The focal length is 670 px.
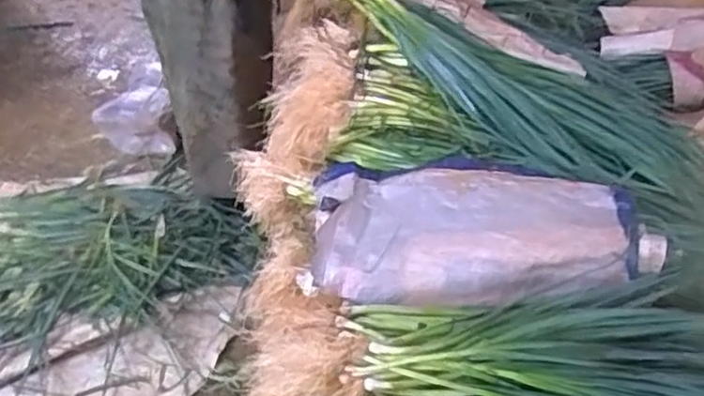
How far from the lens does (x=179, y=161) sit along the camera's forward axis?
2203 mm

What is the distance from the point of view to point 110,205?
198.1 centimetres

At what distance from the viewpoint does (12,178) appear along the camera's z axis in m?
2.244

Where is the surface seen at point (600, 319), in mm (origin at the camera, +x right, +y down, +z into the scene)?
(357, 175, 967)

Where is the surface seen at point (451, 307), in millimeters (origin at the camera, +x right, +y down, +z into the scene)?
(159, 173, 1068)

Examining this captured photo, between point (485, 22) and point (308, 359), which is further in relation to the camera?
point (485, 22)

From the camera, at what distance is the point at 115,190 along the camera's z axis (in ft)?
6.751

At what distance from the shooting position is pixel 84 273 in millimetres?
1775

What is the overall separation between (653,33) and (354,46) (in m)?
1.747

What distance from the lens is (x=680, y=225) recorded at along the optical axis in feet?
4.027

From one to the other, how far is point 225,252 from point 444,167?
34.06 inches

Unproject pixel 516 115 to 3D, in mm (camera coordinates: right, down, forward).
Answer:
(321, -160, 1312)

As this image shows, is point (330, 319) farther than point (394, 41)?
No

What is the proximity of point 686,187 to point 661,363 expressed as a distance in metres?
0.602

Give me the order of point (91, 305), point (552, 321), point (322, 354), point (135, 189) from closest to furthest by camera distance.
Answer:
1. point (322, 354)
2. point (552, 321)
3. point (91, 305)
4. point (135, 189)

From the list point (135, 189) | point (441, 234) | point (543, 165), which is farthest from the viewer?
point (135, 189)

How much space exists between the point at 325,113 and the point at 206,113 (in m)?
0.459

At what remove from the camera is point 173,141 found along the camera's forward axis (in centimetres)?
220.6

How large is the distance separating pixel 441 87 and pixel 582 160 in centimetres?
30.7

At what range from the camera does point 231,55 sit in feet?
5.102

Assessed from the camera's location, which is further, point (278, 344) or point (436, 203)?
point (436, 203)

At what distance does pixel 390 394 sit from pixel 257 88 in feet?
3.191

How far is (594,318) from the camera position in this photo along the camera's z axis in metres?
0.969
